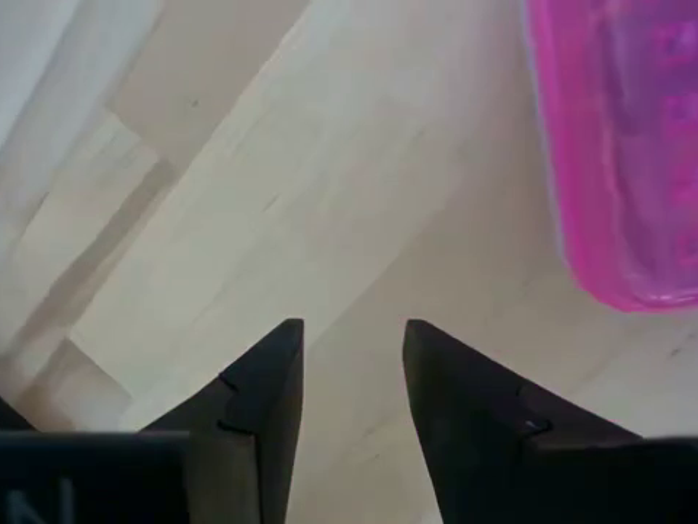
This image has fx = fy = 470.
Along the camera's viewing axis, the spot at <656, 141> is one hundred eighty-four millimetres out.
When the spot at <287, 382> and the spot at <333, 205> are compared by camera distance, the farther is the spot at <333, 205>.
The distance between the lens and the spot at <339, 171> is one hundred ninety-nine millimetres.
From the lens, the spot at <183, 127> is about two hundred one millimetres away.
